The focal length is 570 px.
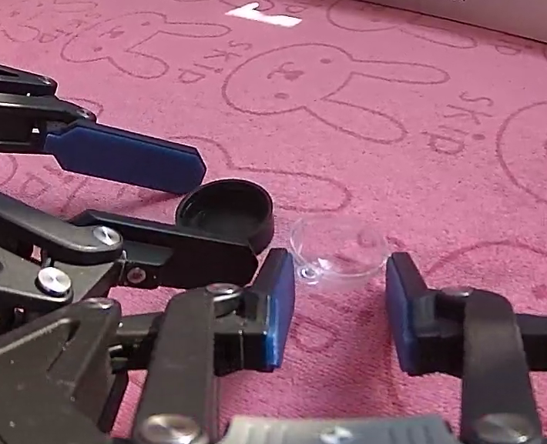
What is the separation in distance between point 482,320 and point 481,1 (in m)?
0.276

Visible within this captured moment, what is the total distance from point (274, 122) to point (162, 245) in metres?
0.114

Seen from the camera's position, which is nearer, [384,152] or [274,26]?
[384,152]

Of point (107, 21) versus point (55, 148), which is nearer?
point (55, 148)

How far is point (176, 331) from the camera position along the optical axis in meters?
0.085

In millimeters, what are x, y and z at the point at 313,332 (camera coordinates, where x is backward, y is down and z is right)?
(-166, 33, 11)

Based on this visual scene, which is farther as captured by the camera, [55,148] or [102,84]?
[102,84]

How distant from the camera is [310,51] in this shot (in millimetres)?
306

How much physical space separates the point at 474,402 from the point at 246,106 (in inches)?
8.61

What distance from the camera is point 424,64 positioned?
284 mm

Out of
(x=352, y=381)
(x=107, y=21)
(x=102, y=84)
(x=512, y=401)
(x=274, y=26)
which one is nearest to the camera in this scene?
(x=512, y=401)

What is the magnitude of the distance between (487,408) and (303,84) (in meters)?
0.233

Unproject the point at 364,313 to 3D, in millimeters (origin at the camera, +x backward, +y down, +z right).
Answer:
(-170, 28, 27)

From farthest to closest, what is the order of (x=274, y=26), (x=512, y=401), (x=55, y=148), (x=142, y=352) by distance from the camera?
(x=274, y=26)
(x=55, y=148)
(x=142, y=352)
(x=512, y=401)

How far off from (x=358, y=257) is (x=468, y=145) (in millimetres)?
78

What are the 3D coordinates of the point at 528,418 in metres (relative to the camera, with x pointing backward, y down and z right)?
(-0.060, 0.024, 0.029)

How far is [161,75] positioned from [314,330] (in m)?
0.189

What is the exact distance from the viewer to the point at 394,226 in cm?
19.6

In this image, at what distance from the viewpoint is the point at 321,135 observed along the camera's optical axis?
24.2cm

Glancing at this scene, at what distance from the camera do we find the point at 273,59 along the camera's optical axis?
30.1 cm

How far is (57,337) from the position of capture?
83 millimetres

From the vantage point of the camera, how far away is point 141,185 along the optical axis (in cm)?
20.3

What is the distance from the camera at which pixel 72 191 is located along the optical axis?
0.756 feet
